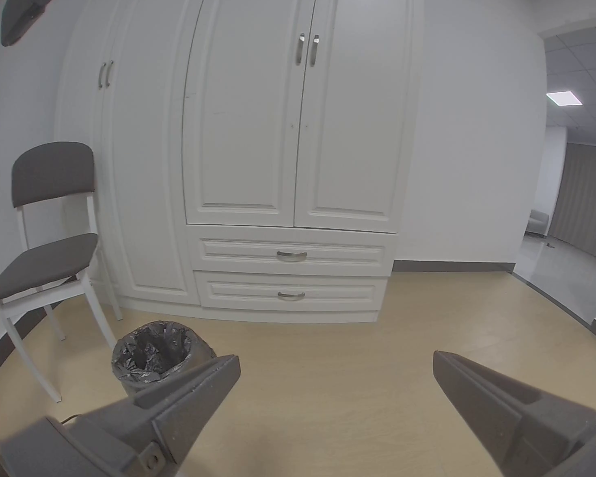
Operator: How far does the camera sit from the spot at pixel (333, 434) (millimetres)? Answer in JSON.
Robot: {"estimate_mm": 436}
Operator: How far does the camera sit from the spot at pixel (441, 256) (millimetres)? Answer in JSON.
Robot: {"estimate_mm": 1364}
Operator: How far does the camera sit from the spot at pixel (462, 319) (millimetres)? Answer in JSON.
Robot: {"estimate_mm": 871}
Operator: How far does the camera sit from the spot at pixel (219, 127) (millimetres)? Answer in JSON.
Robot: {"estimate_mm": 642}
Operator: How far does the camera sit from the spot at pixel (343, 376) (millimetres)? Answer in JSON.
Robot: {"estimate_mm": 632}
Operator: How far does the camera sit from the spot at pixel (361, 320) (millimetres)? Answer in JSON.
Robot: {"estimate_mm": 897}
